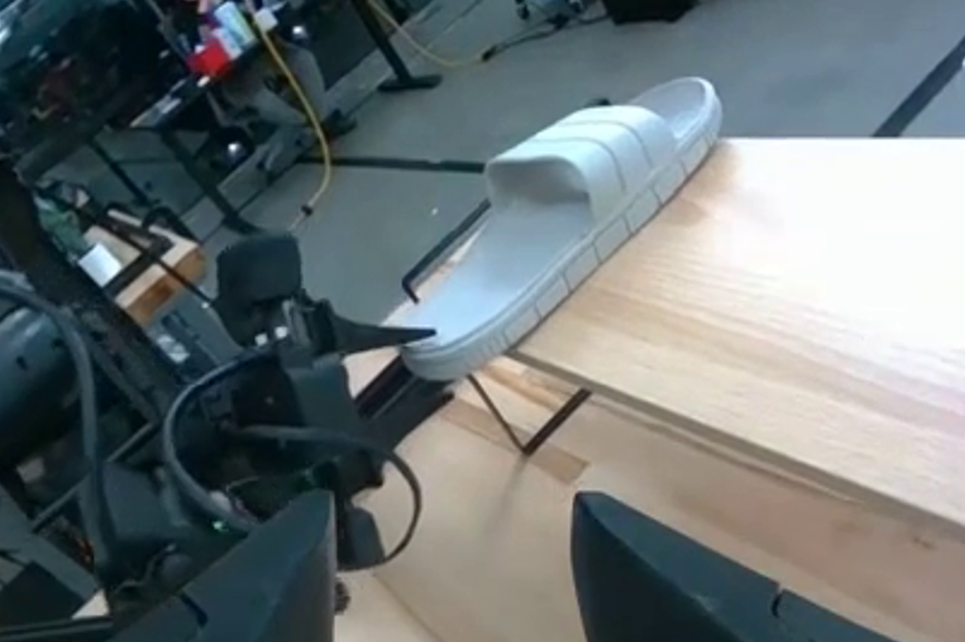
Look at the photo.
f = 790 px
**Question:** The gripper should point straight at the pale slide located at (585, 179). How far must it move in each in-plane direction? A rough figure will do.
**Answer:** right: 94 millimeters / up: 10 millimeters

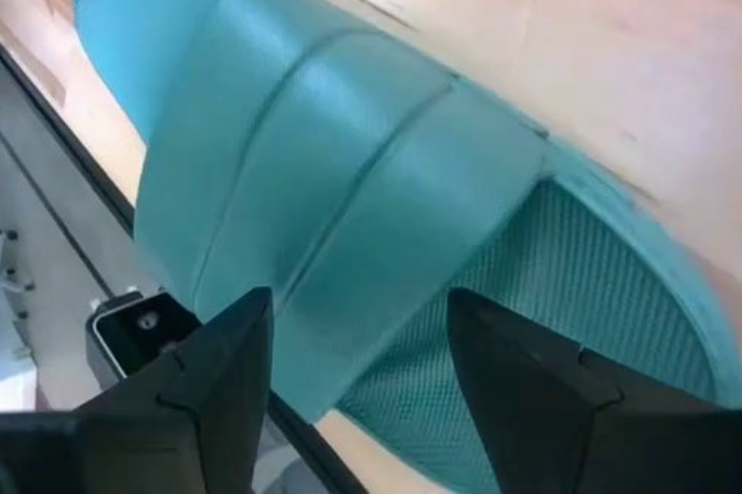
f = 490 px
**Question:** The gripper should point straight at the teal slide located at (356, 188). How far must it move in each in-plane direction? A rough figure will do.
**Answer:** left: 5 millimeters / up: 30 millimeters

